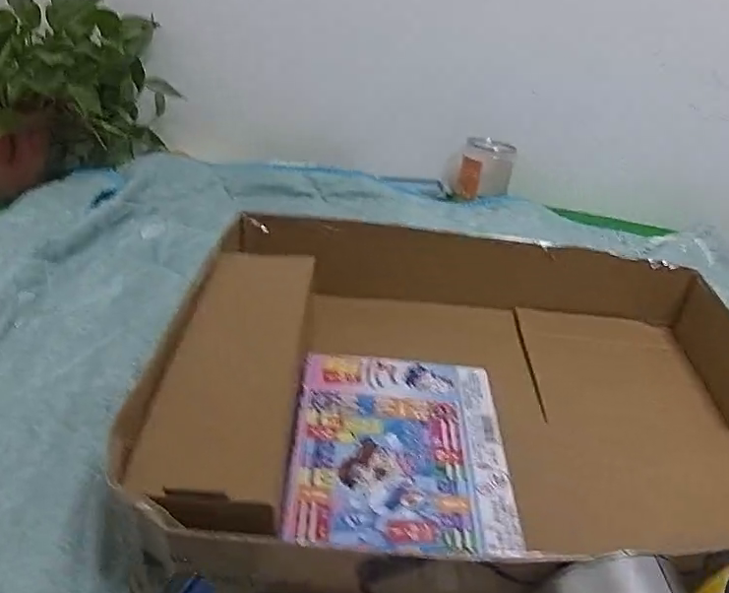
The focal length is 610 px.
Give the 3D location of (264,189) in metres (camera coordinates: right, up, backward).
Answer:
(-0.152, 0.161, -0.892)

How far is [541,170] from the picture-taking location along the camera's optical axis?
103.8 centimetres

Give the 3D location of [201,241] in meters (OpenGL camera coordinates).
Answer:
(-0.197, 0.069, -0.709)

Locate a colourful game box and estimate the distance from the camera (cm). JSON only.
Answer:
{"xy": [400, 466], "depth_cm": 34.2}

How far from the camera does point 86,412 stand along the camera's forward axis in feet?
1.345

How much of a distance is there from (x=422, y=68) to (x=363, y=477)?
0.805 m

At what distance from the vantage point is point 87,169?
93.2 cm

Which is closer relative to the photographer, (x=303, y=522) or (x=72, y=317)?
(x=303, y=522)

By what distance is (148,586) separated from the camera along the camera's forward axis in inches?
10.97

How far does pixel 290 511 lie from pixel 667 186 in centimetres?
101.4

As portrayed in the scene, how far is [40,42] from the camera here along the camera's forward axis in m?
0.749

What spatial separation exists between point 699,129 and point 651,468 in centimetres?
85.9

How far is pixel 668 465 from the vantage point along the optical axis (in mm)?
398

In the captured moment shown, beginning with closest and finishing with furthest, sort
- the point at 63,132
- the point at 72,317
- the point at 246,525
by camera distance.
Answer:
the point at 246,525 < the point at 72,317 < the point at 63,132

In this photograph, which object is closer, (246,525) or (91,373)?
(246,525)

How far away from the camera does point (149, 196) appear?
0.812 meters

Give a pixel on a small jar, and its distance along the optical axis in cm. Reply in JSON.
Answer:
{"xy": [484, 170], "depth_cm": 95.7}

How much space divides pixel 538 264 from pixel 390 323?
0.154 m

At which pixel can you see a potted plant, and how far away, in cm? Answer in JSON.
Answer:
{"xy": [27, 87], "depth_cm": 71.5}

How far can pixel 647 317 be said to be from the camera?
0.580 metres
